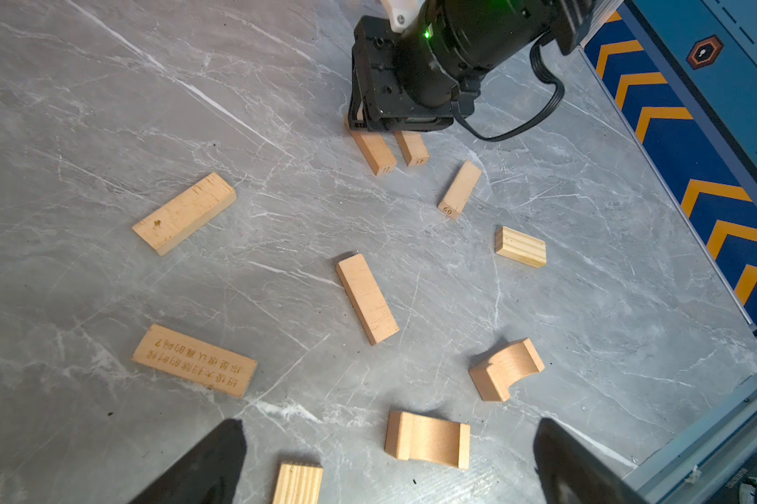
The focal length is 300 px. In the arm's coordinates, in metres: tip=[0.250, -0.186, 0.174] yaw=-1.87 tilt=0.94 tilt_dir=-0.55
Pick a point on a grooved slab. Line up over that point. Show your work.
Grooved slab: pixel (294, 500)
Where the gripper would land: (319, 422)
Error right in the picture: about -0.015 m
Error up in the picture: about -0.043 m
Picture right, in the arm's axes = (cos(yaw), sin(yaw)) = (cos(-1.87), sin(-1.87)) = (-0.295, -0.956)
Picture up, in the arm's axes = (-sin(yaw), cos(yaw)) = (0.956, -0.295)
Move = error right * picture right + error up * picture up = -0.015 * (-0.295, -0.956) + (-0.043) * (0.956, -0.295) = (-0.037, 0.027) m
Goal = tip + move = (0.250, -0.186) + (-0.037, 0.027) = (0.213, -0.159) m
Length of the move = sqrt((-0.037)^2 + 0.027^2) = 0.046 m
Lined up to begin with (within 0.02 m)? 0.046 >= 0.02, so no
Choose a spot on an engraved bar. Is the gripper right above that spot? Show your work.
Engraved bar: pixel (194, 361)
Where the gripper would land: (319, 422)
Error right in the picture: about -0.091 m
Error up in the picture: about 0.038 m
Picture right, in the arm's axes = (cos(yaw), sin(yaw)) = (cos(-1.87), sin(-1.87)) = (-0.295, -0.956)
Picture up, in the arm's axes = (-sin(yaw), cos(yaw)) = (0.956, -0.295)
Move = error right * picture right + error up * picture up = -0.091 * (-0.295, -0.956) + 0.038 * (0.956, -0.295) = (0.063, 0.076) m
Goal = tip + move = (0.250, -0.186) + (0.063, 0.076) = (0.313, -0.110) m
Length of the move = sqrt(0.063^2 + 0.076^2) = 0.099 m
Lined up (within 0.02 m)? 0.099 >= 0.02, so no
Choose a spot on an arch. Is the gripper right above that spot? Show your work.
Arch: pixel (427, 440)
Where the gripper would land: (319, 422)
Error right in the picture: about 0.086 m
Error up in the picture: about -0.013 m
Picture right, in the arm's axes = (cos(yaw), sin(yaw)) = (cos(-1.87), sin(-1.87)) = (-0.295, -0.956)
Picture up, in the arm's axes = (-sin(yaw), cos(yaw)) = (0.956, -0.295)
Move = error right * picture right + error up * picture up = 0.086 * (-0.295, -0.956) + (-0.013) * (0.956, -0.295) = (-0.038, -0.078) m
Goal = tip + move = (0.250, -0.186) + (-0.038, -0.078) = (0.212, -0.264) m
Length of the move = sqrt((-0.038)^2 + (-0.078)^2) = 0.087 m
Lined up (within 0.02 m)? 0.087 >= 0.02, so no
